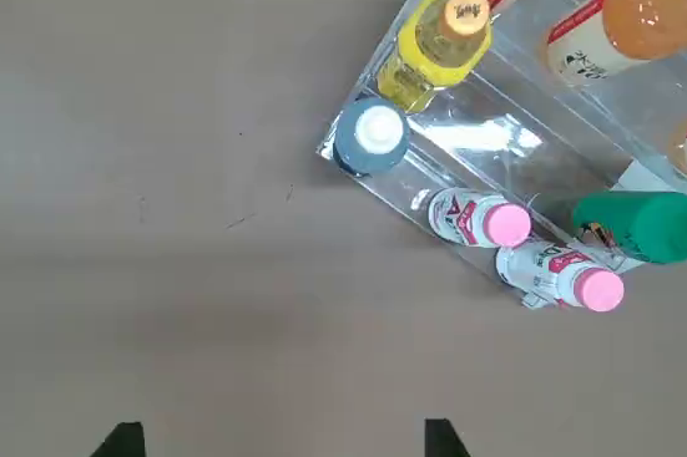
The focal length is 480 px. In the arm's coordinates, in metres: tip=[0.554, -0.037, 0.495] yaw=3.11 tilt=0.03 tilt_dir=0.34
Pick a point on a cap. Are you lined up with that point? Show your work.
Cap: pixel (597, 287)
Where the gripper would land: (320, 249)
Error right in the picture ≈ 0.259 m
Error up in the picture ≈ -0.013 m
Picture right, in the arm's axes = (cos(yaw), sin(yaw)) = (cos(3.11), sin(3.11)) = (-1.000, 0.032)
Picture up, in the arm's axes = (-sin(yaw), cos(yaw)) = (-0.032, -1.000)
Move = error right × picture right + error up × picture up = 0.259 × (-1.000, 0.032) + (-0.013) × (-0.032, -1.000) = (-0.259, 0.021) m
Goal = tip + move = (0.554, -0.037) + (-0.259, 0.021) = (0.295, -0.016) m
Length of the move = √((-0.259)² + 0.021²) = 0.260 m
Lined up (within 0.02 m)? 0.260 ≥ 0.02, so no
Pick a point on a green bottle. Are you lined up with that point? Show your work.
Green bottle: pixel (647, 227)
Where the gripper would land: (320, 249)
Error right in the picture ≈ 0.287 m
Error up in the picture ≈ 0.043 m
Picture right, in the arm's axes = (cos(yaw), sin(yaw)) = (cos(3.11), sin(3.11)) = (-1.000, 0.032)
Picture up, in the arm's axes = (-sin(yaw), cos(yaw)) = (-0.032, -1.000)
Move = error right × picture right + error up × picture up = 0.287 × (-1.000, 0.032) + 0.043 × (-0.032, -1.000) = (-0.288, -0.034) m
Goal = tip + move = (0.554, -0.037) + (-0.288, -0.034) = (0.266, -0.071) m
Length of the move = √((-0.288)² + (-0.034)²) = 0.290 m
Lined up (within 0.02 m)? 0.290 ≥ 0.02, so no
